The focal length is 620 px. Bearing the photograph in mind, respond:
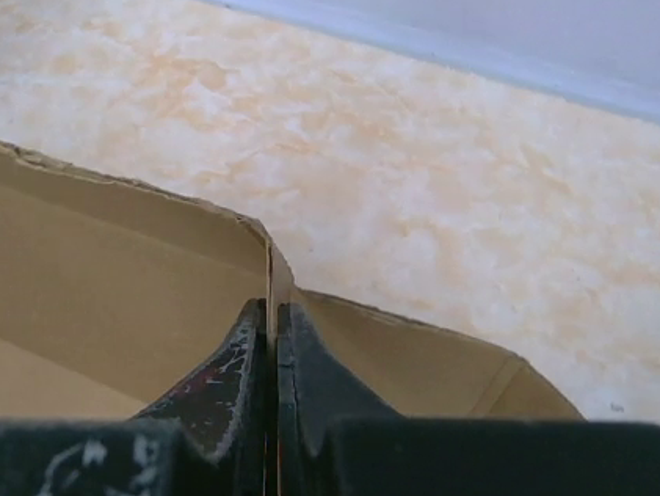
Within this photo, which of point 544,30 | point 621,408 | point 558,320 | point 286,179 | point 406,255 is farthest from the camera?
point 544,30

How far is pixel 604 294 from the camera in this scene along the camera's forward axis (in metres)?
0.393

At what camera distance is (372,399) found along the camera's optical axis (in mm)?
91

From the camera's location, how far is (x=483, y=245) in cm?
41.3

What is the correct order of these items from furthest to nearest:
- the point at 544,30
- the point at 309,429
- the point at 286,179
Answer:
the point at 544,30, the point at 286,179, the point at 309,429

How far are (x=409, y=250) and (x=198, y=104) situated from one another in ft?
0.691

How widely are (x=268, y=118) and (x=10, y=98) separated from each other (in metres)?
0.226

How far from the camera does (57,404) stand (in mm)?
356

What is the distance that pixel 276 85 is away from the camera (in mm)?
496

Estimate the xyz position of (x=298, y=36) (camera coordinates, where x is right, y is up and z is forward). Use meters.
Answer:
(-0.027, 0.181, 0.524)

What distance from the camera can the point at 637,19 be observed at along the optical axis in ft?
1.447

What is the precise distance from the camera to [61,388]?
359 mm

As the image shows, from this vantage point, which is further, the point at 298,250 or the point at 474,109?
the point at 474,109

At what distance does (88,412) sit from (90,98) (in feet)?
0.885

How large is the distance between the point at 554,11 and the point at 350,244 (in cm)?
23.4

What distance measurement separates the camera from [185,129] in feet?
1.556

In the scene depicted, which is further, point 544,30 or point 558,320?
point 544,30

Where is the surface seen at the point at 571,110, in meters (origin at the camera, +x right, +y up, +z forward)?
(0.180, 0.103, 0.470)

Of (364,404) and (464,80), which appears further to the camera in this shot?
(464,80)

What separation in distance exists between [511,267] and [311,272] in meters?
0.129

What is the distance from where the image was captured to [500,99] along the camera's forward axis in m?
0.479

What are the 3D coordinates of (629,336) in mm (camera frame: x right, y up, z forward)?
(178, -53, 379)

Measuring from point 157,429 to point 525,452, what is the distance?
2.0 centimetres
